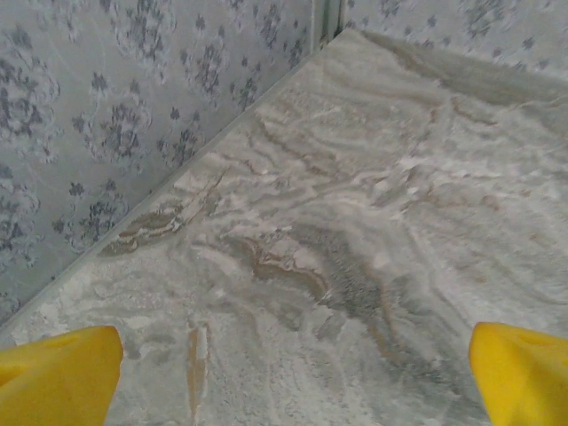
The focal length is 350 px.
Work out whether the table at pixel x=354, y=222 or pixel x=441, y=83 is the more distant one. Pixel x=441, y=83
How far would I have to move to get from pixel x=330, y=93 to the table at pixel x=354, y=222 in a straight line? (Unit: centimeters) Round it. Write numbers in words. Seventeen centimetres
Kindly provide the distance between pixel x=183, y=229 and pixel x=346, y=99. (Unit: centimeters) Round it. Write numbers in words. Twenty-two centimetres
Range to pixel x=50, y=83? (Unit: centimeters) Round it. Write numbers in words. Twenty-two centimetres
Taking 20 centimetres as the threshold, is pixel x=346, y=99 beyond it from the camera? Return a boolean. True
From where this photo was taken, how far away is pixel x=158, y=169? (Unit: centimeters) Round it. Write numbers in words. Thirty-five centimetres
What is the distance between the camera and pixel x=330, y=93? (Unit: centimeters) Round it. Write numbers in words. Thirty-eight centimetres
